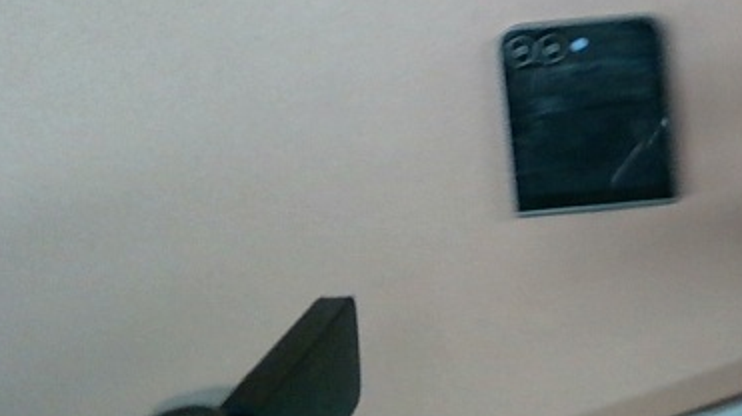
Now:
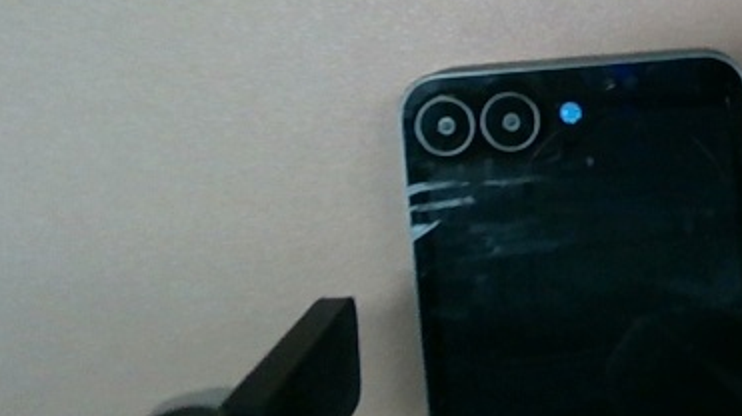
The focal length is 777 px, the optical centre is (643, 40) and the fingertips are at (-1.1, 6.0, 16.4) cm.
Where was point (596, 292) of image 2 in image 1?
[593, 132]
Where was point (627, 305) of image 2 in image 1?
[607, 136]
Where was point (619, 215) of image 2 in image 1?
[604, 95]
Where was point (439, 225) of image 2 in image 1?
[516, 99]
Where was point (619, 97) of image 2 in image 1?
[601, 36]
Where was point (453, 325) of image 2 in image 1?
[524, 146]
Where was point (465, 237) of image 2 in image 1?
[529, 104]
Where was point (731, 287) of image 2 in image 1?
[654, 129]
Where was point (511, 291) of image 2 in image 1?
[552, 129]
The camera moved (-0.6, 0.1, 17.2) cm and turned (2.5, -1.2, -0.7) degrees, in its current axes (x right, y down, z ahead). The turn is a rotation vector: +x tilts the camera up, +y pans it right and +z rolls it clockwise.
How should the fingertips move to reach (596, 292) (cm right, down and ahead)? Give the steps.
In image 1: (593, 132)
Lens distortion: small
With the camera's turn undone = (593, 132) rotated by (-2.5, 1.2, 0.7) degrees = (608, 166)
Shift in y = 166 - 292 = -126 px
Pixels from centre = 166 - 40 = 126 px
Depth = (focal length · move down - pixels from centre · move ahead) / shift = (777 · 0.1 - 126 · 17.2) / (-126) = (77.7 - 2167.2) / (-126) = -2089.5 / (-126) = 16.6 cm
Right of the camera = (x - centre x) · depth / focal length = (596 - 643) · 16.6 / 777 = -1.0 cm
Down from the camera = (y - centre y) · depth / focal length = (292 - 40) · 16.6 / 777 = 5.4 cm
Offset = (right, down, depth) - fingertips = (-1.0, 5.4, 16.6) - (-1.1, 6.0, 16.4) = (0.1, -0.6, 0.2) cm
Is that point where the fingertips would close? yes
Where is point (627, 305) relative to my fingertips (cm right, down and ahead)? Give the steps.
In image 1: (607, 136)
Lens distortion: small
With the camera's turn undone = (607, 136) rotated by (-2.5, 1.2, 0.7) degrees = (622, 170)
Shift in y = 170 - 305 = -135 px
Pixels from centre = 170 - 40 = 130 px
Depth = (focal length · move down - pixels from centre · move ahead) / shift = (777 · 0.1 - 130 · 17.2) / (-135) = (77.7 - 2236) / (-135) = -2158.3 / (-135) = 16.0 cm
Right of the camera = (x - centre x) · depth / focal length = (627 - 643) · 16.0 / 777 = -0.3 cm
Down from the camera = (y - centre y) · depth / focal length = (305 - 40) · 16.0 / 777 = 5.5 cm
Offset = (right, down, depth) - fingertips = (-0.3, 5.5, 16.0) - (-1.1, 6.0, 16.4) = (0.8, -0.5, -0.4) cm
Is that point where the fingertips would close? yes
